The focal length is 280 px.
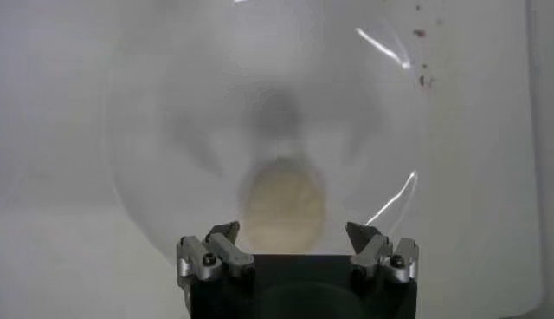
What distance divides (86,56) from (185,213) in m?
0.178

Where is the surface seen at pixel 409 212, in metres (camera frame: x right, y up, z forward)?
(0.150, -0.060, 0.326)

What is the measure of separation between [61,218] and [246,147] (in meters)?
0.187

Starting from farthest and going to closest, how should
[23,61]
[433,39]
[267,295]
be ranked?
[433,39] → [23,61] → [267,295]

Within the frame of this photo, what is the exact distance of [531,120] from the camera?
0.352 meters

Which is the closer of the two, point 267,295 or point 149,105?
point 267,295

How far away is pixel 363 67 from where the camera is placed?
308mm

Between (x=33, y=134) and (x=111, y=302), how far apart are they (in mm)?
175

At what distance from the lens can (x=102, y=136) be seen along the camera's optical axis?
27.2 cm

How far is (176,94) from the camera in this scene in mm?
279

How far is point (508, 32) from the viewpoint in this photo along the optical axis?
0.347 meters

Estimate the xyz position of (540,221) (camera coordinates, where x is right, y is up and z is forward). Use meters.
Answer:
(0.327, -0.076, 0.354)

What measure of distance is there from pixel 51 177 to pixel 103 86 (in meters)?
0.098

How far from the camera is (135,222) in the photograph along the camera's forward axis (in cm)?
27.6

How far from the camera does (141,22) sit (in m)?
0.277

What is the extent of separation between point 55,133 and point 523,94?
52.5 cm

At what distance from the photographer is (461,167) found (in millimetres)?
338

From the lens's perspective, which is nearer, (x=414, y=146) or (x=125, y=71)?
(x=125, y=71)

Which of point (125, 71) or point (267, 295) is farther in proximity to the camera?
point (125, 71)

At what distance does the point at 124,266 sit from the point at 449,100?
0.399m

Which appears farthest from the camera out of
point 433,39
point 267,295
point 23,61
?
point 433,39

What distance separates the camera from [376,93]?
31.3 cm

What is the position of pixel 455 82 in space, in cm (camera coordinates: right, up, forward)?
(21.0, 9.3, 33.6)
